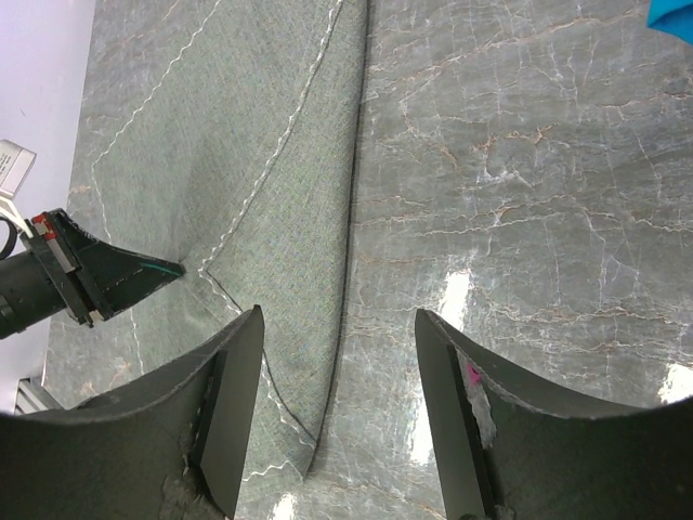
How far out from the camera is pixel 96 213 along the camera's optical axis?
58.3 centimetres

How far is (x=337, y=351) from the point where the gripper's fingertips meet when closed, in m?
0.20

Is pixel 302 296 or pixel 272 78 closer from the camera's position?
pixel 302 296

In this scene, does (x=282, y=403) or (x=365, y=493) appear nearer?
(x=365, y=493)

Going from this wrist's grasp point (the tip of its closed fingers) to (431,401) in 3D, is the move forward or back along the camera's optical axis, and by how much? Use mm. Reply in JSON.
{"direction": "back", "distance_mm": 23}

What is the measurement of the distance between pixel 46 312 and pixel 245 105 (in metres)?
0.26

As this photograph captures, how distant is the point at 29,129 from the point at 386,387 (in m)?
0.68

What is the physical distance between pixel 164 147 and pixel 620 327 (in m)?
0.48

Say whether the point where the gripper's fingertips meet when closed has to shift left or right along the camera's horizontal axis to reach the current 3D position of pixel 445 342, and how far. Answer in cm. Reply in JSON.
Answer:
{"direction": "right", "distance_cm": 2.8}

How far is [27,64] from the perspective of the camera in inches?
24.63

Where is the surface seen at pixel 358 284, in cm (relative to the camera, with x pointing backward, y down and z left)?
(-33.6, 1.8, -1.2)

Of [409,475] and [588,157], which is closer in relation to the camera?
[588,157]

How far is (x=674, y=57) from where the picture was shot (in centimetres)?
22.8

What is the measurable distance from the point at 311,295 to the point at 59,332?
496 mm

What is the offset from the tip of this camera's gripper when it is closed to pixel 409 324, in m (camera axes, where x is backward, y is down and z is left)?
(-0.160, 0.025, -0.050)

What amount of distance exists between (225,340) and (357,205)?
241mm

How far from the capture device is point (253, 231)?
0.40 metres

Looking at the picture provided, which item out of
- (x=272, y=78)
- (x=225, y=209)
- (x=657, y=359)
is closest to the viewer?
(x=657, y=359)

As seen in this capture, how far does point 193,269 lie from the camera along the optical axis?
45.4 centimetres

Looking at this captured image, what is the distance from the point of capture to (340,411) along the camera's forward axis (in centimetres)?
34.1

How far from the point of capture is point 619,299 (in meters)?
0.24

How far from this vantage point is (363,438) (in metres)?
0.33

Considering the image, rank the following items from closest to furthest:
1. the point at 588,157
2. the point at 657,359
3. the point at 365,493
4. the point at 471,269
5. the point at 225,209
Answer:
the point at 657,359 → the point at 588,157 → the point at 471,269 → the point at 365,493 → the point at 225,209

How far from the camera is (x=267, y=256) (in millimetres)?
393

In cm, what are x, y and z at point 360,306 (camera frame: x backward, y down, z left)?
(-33.4, 3.5, -1.2)

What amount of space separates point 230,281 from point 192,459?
351 mm

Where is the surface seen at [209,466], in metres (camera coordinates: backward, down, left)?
(-0.089, 0.043, 0.029)
